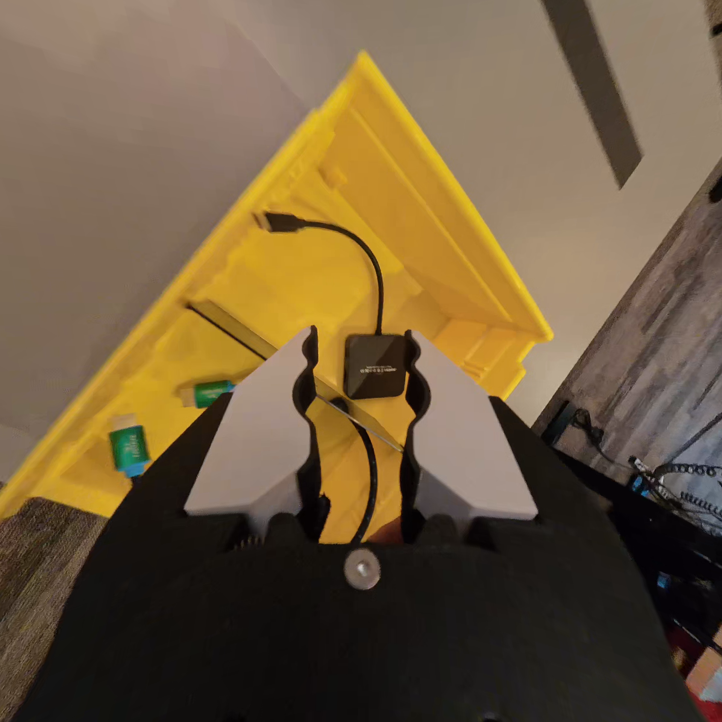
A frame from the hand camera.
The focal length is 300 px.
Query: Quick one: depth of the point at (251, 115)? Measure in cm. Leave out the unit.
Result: 21.4
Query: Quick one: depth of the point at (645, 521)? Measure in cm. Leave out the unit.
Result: 111.2
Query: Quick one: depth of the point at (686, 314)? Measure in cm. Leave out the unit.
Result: 175.1
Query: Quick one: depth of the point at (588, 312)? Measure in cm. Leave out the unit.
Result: 39.6
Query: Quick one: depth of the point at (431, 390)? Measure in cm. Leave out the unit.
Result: 9.4
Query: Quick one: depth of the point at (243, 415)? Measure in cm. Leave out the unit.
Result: 8.5
